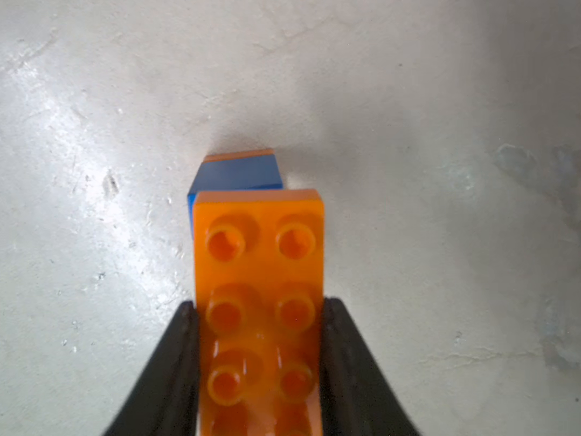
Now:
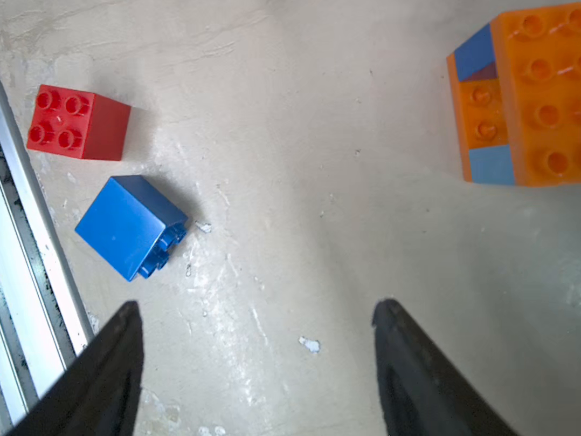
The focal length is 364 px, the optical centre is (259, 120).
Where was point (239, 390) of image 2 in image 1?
out of view
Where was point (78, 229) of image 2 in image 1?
out of view
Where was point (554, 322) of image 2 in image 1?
hidden
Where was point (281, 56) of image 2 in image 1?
out of view
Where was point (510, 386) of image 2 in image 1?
out of view
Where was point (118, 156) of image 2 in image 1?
out of view
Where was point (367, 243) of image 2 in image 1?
[117, 368]
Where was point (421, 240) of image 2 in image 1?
hidden
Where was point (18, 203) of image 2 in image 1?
out of view
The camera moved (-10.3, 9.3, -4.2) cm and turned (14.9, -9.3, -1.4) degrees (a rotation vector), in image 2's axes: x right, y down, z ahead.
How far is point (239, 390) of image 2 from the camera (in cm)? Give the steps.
Match in image 1: out of view, so can't triangulate
Depth by eye ≈ 19.4 cm
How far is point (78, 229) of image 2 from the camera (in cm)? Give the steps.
Match in image 1: out of view, so can't triangulate
Depth by eye ≈ 18.4 cm
